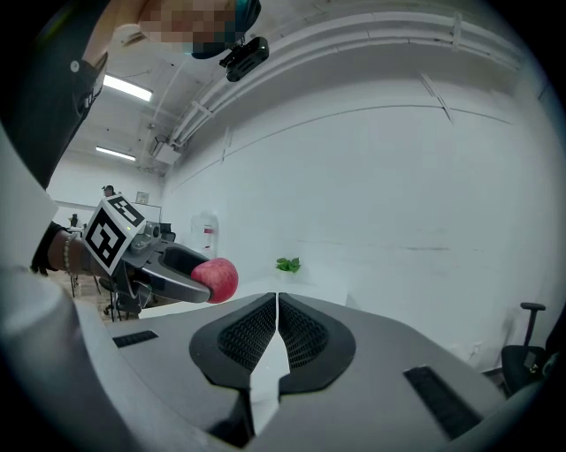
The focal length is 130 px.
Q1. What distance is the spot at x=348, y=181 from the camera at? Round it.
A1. It's 82 centimeters away.

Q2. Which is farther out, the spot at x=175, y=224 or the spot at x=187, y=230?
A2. That would be the spot at x=175, y=224.

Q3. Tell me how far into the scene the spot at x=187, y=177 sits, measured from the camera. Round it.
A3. It's about 240 centimeters away.

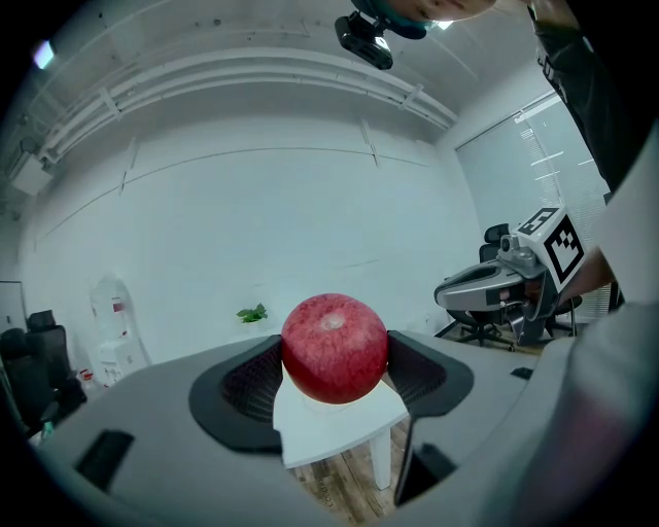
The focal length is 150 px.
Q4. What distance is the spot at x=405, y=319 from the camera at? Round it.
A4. It's 137 centimeters away.

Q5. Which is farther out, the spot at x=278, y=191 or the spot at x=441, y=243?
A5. That would be the spot at x=441, y=243.

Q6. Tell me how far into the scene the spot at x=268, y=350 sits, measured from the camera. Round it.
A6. It's about 7 centimeters away.

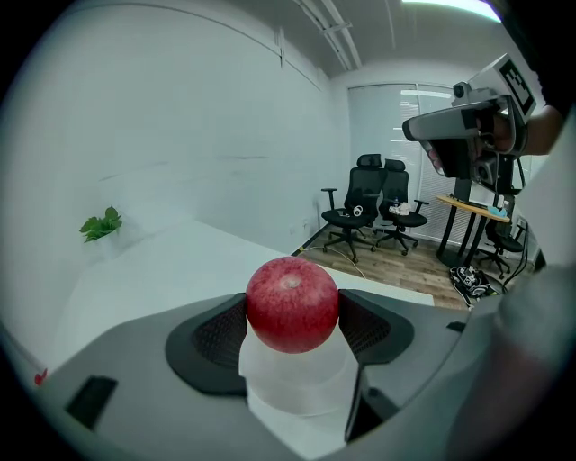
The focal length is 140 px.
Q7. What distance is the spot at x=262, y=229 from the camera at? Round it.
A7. It's 108 centimeters away.

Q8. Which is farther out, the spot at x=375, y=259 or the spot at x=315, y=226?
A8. That would be the spot at x=315, y=226.

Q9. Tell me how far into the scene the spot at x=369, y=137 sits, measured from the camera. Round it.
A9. It's about 166 centimeters away.

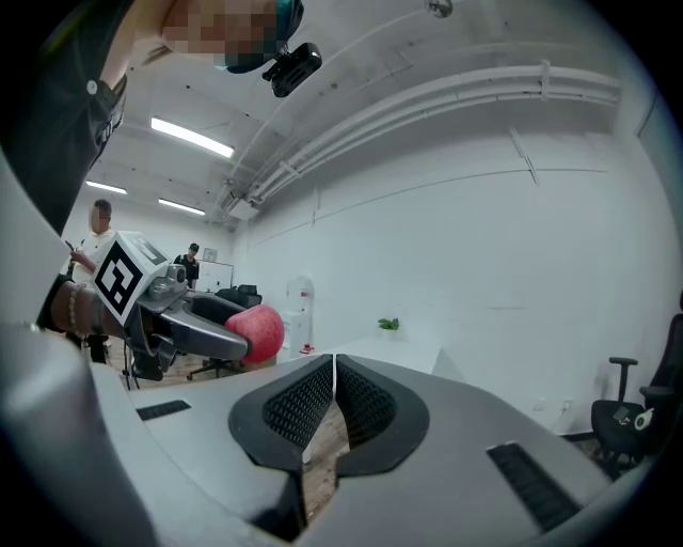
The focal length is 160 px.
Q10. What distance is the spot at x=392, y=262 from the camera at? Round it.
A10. It's 142 centimeters away.

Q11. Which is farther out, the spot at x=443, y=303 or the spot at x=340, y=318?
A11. That would be the spot at x=340, y=318.

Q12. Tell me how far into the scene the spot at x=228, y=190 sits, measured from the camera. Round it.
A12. It's about 292 centimeters away.

